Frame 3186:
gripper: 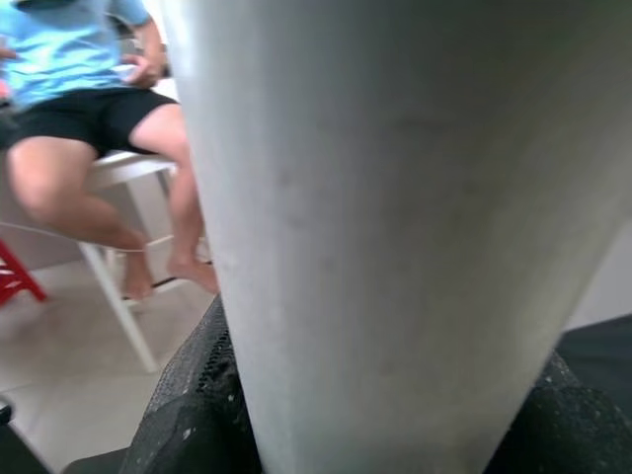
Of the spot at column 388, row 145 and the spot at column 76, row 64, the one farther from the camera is the spot at column 76, row 64.
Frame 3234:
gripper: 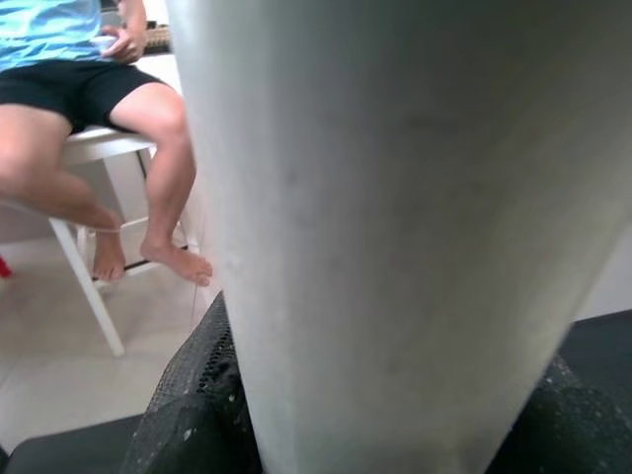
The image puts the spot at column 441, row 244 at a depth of five centimetres.
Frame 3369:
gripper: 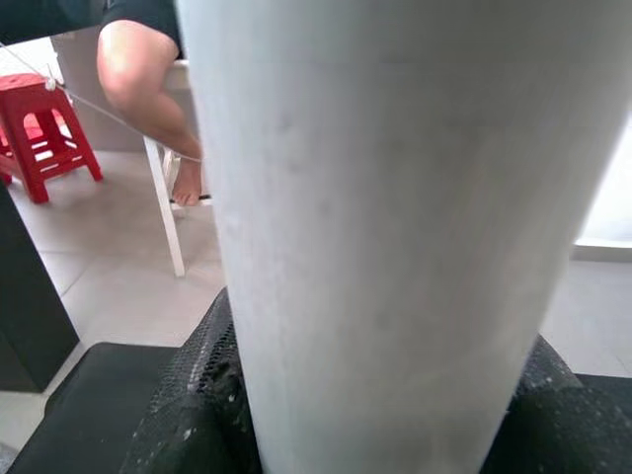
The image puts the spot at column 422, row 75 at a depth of four centimetres.
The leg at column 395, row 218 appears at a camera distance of five centimetres.
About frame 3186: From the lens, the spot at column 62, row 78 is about one hundred three centimetres away.
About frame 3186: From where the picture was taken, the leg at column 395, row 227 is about five centimetres away.
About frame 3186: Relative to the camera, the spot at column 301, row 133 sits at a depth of four centimetres.
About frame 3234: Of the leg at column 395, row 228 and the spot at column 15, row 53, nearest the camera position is the leg at column 395, row 228.
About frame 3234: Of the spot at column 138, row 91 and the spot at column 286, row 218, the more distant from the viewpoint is the spot at column 138, row 91.
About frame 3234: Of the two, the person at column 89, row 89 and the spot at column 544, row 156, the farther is the person at column 89, row 89.
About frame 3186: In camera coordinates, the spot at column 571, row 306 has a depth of six centimetres.
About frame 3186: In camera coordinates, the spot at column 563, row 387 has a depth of six centimetres.
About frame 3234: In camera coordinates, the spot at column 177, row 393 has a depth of six centimetres.
